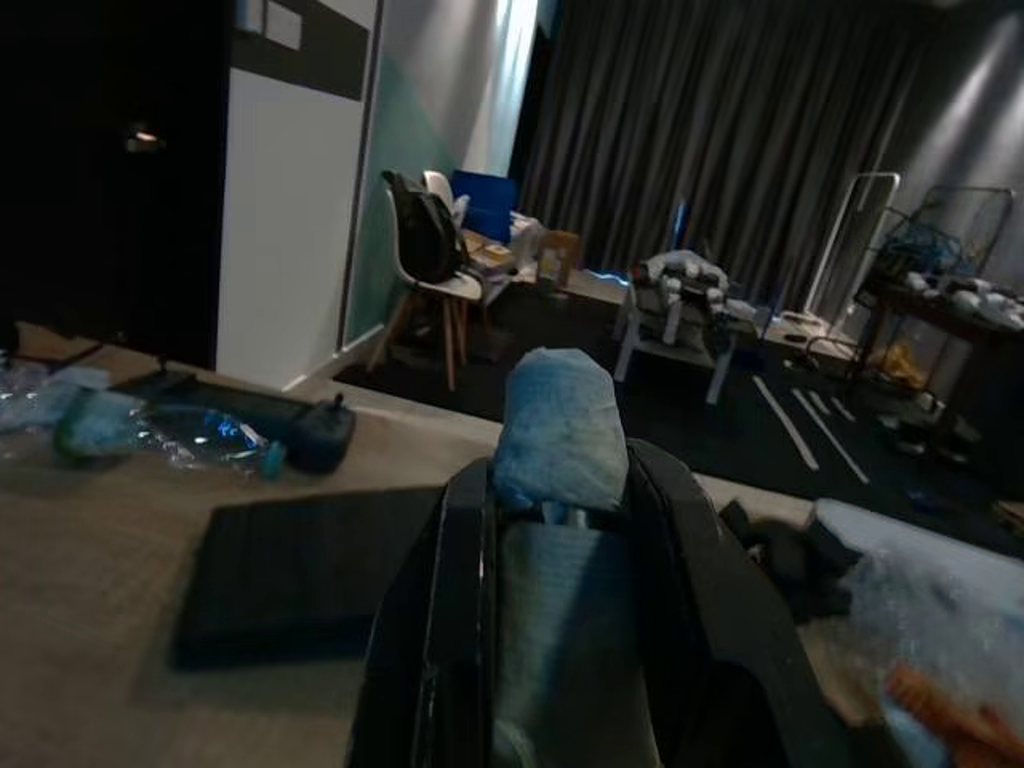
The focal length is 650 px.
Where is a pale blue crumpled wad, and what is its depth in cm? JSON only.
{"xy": [554, 432], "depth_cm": 9.7}
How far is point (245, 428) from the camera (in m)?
0.511
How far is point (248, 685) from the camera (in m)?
0.330
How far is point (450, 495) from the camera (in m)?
0.088
